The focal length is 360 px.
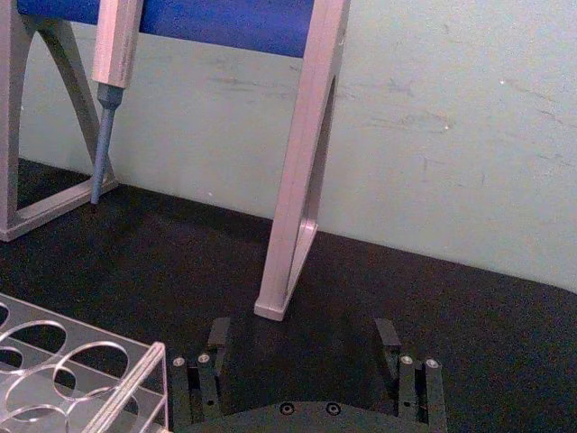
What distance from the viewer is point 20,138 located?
51.6 cm

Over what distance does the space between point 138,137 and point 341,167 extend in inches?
10.60

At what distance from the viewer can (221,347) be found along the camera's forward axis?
14.6cm

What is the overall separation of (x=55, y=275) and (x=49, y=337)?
72mm

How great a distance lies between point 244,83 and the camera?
16.01 inches

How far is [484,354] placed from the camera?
0.300m

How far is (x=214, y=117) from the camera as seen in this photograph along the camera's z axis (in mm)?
432

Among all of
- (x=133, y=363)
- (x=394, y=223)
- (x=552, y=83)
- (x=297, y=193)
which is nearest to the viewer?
(x=133, y=363)

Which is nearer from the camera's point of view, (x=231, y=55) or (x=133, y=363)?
(x=133, y=363)

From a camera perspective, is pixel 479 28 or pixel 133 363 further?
pixel 479 28

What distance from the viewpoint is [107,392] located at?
0.607ft

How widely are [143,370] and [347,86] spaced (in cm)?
33.0

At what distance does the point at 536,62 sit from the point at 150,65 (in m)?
0.412

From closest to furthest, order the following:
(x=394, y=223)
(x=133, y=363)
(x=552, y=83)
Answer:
(x=133, y=363) → (x=552, y=83) → (x=394, y=223)

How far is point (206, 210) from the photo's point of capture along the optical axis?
1.508 ft

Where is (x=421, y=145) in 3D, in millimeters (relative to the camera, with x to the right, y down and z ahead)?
(148, -78, 387)

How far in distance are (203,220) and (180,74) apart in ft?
0.578

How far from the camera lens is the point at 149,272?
1.105 ft

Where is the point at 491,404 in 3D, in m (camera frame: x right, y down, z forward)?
(0.151, 0.138, 0.258)

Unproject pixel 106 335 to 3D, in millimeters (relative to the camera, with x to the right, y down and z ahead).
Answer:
(-89, 59, 175)

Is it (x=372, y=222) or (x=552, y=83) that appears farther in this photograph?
(x=372, y=222)

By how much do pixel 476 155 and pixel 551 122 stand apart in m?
0.072

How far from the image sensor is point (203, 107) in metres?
0.430
